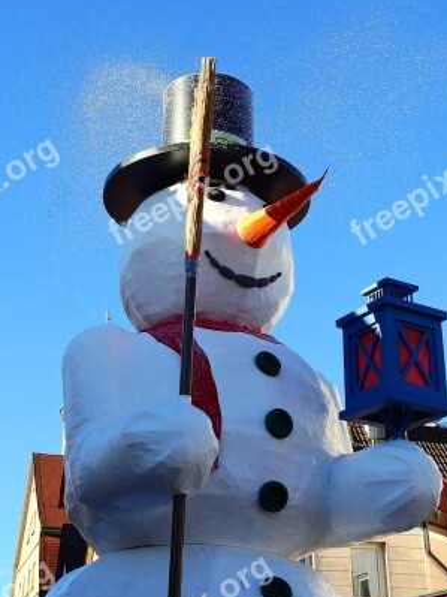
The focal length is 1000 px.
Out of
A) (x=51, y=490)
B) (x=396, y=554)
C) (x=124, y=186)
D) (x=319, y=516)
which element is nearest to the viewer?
(x=319, y=516)

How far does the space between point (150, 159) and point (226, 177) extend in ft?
1.60

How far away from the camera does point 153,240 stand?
5.92 m

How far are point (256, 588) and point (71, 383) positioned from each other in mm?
1415

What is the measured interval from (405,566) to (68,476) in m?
13.0

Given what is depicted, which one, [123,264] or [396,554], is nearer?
[123,264]

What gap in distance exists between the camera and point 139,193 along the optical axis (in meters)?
6.36

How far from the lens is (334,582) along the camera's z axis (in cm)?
1678

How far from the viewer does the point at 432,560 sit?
668 inches

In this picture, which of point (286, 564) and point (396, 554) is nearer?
point (286, 564)

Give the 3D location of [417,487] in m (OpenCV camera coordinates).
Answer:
(1.01, 0.98, 5.25)

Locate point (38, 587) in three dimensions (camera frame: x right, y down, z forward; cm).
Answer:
(-560, 869, 3074)

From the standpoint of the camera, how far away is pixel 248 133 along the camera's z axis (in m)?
6.57

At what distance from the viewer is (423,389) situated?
527cm

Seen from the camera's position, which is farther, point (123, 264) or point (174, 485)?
point (123, 264)

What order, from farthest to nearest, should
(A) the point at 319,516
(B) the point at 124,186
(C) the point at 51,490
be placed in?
(C) the point at 51,490
(B) the point at 124,186
(A) the point at 319,516

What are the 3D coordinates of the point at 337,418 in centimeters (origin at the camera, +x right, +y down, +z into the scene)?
(65, 69, 579)

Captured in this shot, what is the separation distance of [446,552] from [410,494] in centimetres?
1237

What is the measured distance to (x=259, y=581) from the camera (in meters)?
4.91

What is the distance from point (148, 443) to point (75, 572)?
3.87 ft

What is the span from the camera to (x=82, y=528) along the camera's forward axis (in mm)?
5286

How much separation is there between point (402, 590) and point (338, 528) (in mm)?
12254

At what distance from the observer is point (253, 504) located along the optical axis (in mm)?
5081
